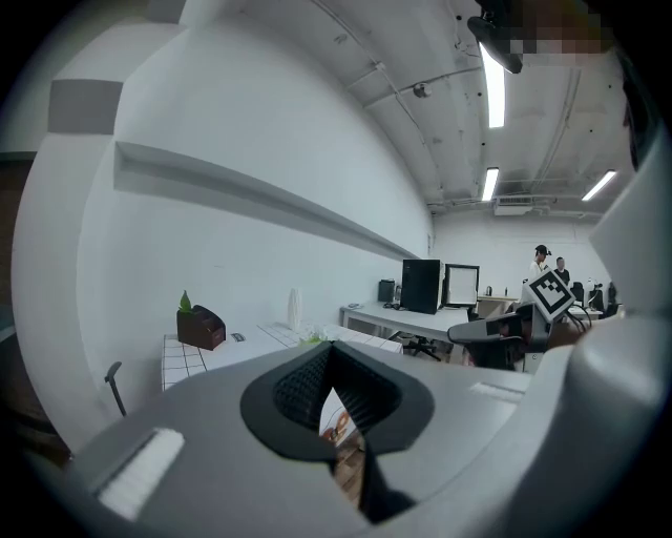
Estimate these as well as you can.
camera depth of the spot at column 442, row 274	52.9 in.
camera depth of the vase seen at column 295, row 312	28.9 in.
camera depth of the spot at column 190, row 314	16.5 in.
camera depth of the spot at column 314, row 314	45.5 in.
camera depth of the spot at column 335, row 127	41.9 in.
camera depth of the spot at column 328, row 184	39.9 in.
